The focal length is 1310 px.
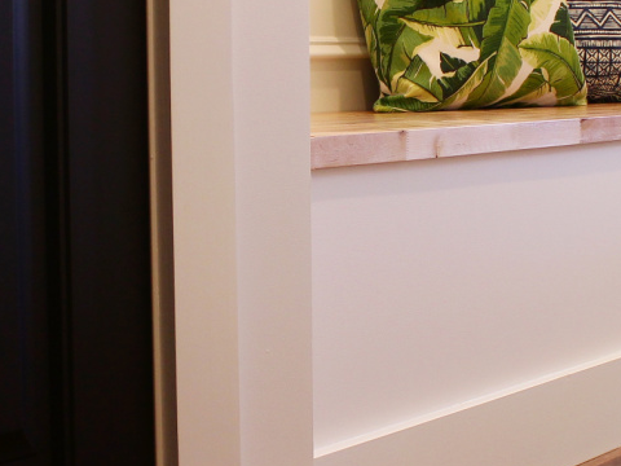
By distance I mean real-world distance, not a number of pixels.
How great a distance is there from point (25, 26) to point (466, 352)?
873 millimetres

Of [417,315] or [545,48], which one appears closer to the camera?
[417,315]

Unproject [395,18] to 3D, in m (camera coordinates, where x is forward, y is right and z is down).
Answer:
(2.22, 0.14, -0.36)

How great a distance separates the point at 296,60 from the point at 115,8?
21 cm

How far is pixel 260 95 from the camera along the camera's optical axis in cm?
128

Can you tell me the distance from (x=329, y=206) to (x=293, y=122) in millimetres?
280

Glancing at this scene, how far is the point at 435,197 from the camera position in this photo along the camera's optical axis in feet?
5.68

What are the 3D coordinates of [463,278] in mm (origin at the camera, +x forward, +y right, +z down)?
(1783, 209, 63)

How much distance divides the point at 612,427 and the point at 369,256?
2.14 ft

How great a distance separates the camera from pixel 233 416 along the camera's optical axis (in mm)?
1274

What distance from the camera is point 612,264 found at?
210 centimetres

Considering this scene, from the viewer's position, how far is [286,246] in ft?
4.33

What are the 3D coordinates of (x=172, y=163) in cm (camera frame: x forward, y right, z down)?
(121, -12, -6)

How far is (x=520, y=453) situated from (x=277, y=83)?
2.67 ft

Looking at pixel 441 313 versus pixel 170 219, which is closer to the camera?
pixel 170 219

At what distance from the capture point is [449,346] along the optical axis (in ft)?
5.81

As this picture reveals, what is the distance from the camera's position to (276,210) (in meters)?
1.30

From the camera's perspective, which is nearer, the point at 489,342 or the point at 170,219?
the point at 170,219

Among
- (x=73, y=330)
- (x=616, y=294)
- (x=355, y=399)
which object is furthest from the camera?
(x=616, y=294)

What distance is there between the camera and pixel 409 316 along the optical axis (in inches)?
67.2

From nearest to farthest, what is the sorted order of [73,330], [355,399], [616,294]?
[73,330], [355,399], [616,294]

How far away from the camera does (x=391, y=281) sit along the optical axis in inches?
65.9

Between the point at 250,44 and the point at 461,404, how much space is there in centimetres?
71
